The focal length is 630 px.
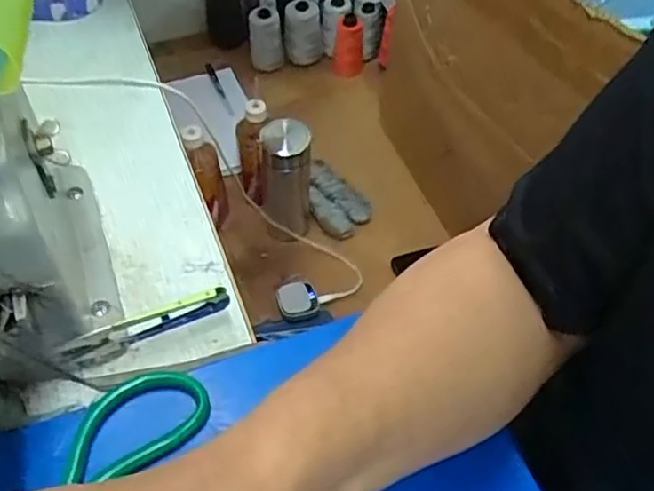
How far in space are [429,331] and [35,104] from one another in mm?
458

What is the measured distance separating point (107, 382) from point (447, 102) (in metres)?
0.612

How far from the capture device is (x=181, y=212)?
516mm

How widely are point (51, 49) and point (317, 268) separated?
1.650 feet

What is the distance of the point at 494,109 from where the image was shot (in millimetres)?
816

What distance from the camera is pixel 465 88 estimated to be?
816mm

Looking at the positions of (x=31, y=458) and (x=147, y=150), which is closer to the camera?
(x=31, y=458)

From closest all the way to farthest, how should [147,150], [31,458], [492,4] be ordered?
[31,458] → [147,150] → [492,4]

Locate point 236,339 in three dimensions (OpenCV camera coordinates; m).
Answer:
(-0.065, 0.068, 0.454)

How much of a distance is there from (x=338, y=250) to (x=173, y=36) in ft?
1.895

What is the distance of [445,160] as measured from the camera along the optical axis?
89.5cm

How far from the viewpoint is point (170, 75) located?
3.905 feet

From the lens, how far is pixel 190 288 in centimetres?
48.0

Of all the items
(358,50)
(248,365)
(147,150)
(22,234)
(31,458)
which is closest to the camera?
(22,234)

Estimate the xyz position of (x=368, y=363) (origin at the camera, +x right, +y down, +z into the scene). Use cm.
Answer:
(1.8, 5.2, 27.7)

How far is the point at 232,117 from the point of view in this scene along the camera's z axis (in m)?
1.193

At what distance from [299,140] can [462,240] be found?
1.711 ft

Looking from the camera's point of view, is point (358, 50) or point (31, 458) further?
point (358, 50)

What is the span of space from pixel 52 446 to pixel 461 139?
657 millimetres

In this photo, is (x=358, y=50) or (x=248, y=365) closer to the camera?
(x=248, y=365)

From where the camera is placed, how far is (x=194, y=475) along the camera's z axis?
21.3cm

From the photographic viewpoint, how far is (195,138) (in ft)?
2.902

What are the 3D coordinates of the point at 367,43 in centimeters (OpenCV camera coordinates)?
(7.4, -37.3, 118.3)
